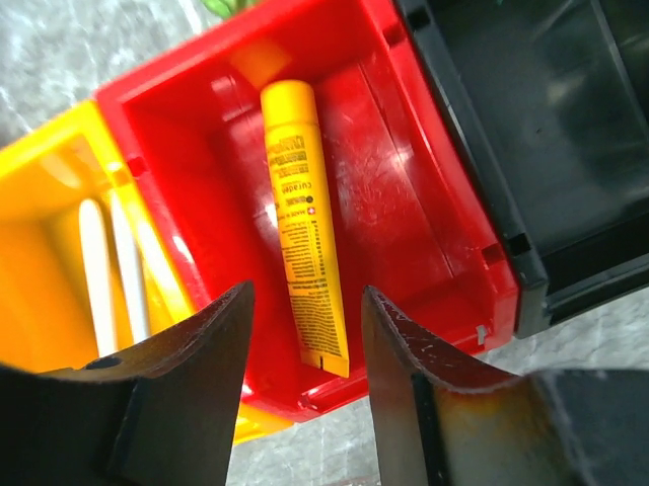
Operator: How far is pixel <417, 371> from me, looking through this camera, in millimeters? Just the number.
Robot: 70
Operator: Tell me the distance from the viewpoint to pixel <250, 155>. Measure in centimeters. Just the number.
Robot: 22.8
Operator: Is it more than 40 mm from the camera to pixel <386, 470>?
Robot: Yes.
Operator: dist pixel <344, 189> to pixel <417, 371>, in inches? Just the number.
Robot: 6.5
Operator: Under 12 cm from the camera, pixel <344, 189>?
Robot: No.
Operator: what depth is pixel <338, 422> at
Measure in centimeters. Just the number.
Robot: 24.4
